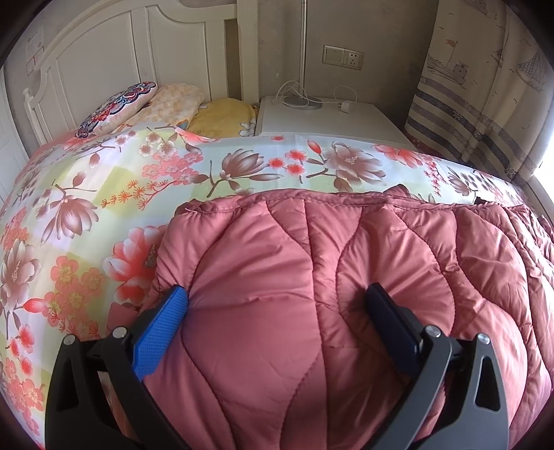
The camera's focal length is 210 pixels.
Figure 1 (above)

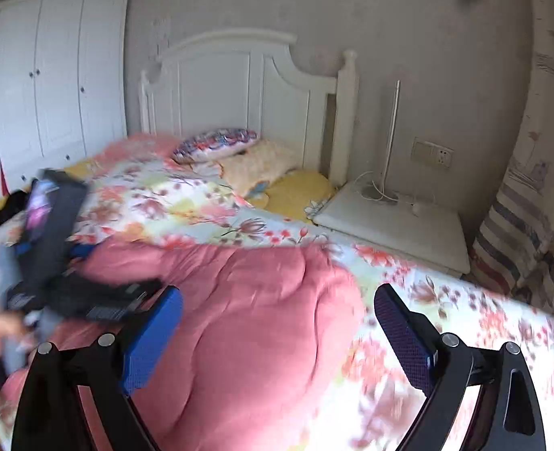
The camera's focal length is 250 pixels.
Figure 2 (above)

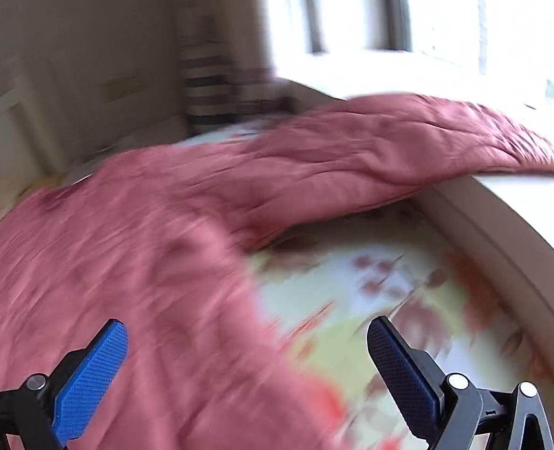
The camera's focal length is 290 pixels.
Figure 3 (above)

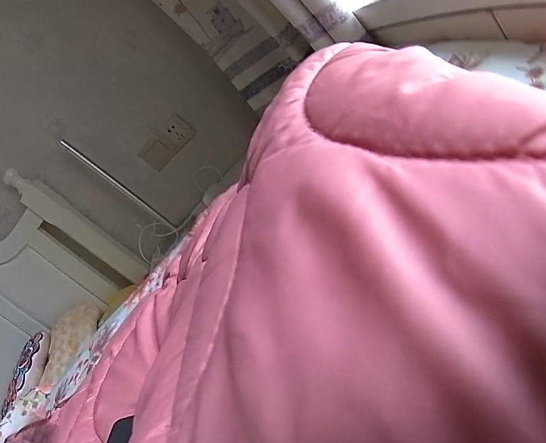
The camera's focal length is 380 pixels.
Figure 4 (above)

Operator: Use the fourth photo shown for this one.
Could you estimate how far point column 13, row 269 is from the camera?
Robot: 1060 mm
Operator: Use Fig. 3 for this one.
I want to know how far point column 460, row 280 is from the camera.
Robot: 184 mm
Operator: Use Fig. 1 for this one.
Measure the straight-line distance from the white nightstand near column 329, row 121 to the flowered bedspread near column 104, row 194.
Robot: 661 mm
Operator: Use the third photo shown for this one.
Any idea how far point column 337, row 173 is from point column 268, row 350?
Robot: 137 mm
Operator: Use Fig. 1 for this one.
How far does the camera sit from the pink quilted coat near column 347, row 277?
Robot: 107 mm
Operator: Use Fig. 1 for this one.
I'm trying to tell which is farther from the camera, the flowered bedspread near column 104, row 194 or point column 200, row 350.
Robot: the flowered bedspread near column 104, row 194
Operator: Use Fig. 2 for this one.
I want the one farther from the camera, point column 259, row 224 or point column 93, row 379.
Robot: point column 259, row 224
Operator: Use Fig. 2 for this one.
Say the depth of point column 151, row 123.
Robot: 1532 mm
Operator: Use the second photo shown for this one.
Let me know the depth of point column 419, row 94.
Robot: 764 mm
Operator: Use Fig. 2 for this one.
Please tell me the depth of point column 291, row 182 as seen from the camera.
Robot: 1027 mm
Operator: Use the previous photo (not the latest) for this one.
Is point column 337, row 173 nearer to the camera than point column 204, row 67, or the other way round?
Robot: point column 337, row 173
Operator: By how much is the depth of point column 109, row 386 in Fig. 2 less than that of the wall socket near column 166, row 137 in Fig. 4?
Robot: 1063 mm
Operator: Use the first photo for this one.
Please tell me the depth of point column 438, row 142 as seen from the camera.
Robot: 558 mm
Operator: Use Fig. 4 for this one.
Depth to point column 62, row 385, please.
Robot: 498 mm
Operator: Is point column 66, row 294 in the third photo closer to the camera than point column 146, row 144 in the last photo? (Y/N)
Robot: Y
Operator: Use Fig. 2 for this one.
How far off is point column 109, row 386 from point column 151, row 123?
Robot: 1894 mm
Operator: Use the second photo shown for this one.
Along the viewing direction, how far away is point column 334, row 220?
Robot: 790 mm
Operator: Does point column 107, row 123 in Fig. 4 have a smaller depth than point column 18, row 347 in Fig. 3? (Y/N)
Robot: N
